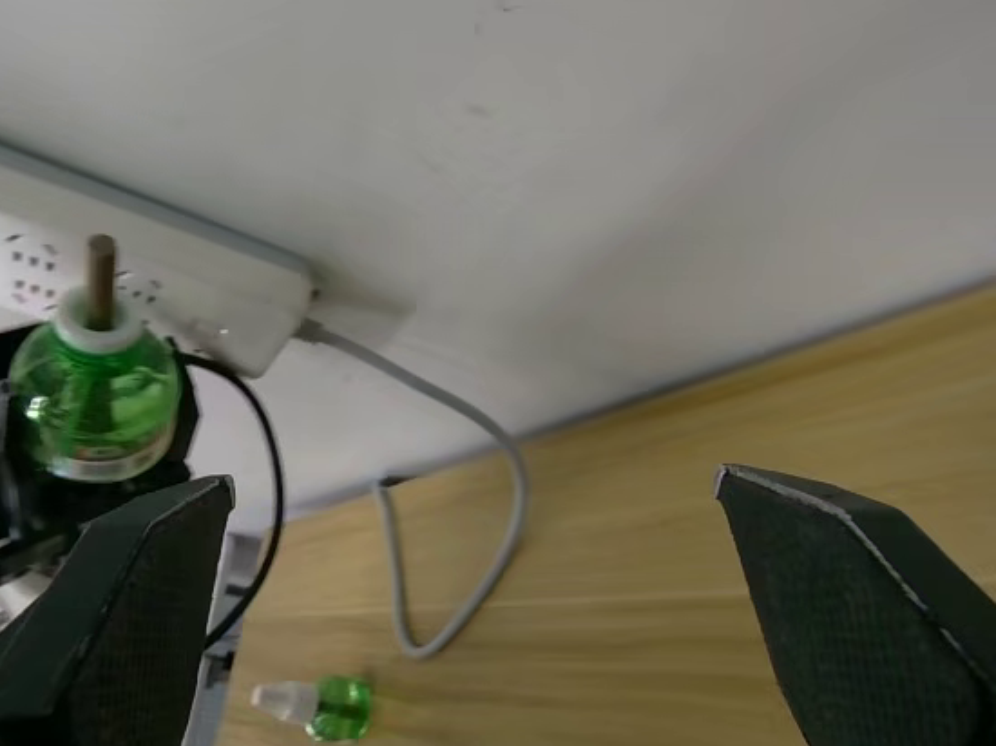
Operator: Does the green bottle @ <96, 392> stretch wider than 1 inch?
Robot: yes
Operator: Along the viewing direction, how far away is the green bottle @ <96, 392> (inches)? No need to be exact. Reply in plain English.
Robot: Close to 8 inches.
